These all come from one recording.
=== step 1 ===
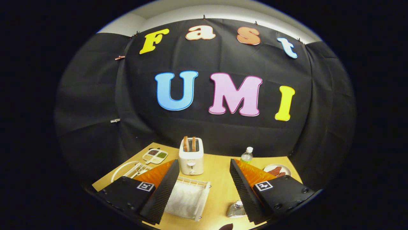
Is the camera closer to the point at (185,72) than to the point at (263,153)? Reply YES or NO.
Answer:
YES
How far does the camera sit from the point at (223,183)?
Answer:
About 43.8 cm from the camera.
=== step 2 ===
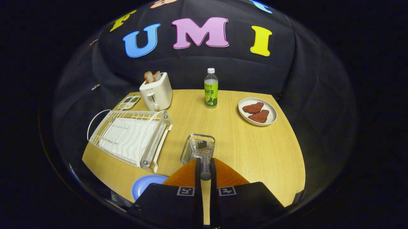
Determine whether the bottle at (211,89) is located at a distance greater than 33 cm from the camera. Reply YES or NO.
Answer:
YES
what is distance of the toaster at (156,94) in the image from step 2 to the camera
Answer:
42.1 cm, roughly.
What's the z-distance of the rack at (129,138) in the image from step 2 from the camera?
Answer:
34.8 cm from the camera.
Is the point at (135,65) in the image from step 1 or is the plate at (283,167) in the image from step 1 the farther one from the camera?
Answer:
the point at (135,65) in the image from step 1
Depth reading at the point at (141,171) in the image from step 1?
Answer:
Somewhere near 42.8 cm.
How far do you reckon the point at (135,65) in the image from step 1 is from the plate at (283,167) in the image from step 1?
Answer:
Looks like 147.4 cm.
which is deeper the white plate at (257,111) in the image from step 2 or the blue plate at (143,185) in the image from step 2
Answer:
The white plate, I'd say.
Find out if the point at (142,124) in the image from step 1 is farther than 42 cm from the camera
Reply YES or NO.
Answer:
YES
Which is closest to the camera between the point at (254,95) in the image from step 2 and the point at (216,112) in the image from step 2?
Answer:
The closer one is the point at (216,112) in the image from step 2.
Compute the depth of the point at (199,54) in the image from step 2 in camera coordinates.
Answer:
The depth is 54.9 cm.
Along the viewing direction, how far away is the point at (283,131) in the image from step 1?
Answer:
68.7 cm, roughly.
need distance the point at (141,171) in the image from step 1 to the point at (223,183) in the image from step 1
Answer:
45.3 cm or so.
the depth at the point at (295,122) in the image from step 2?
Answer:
67.1 cm, roughly.
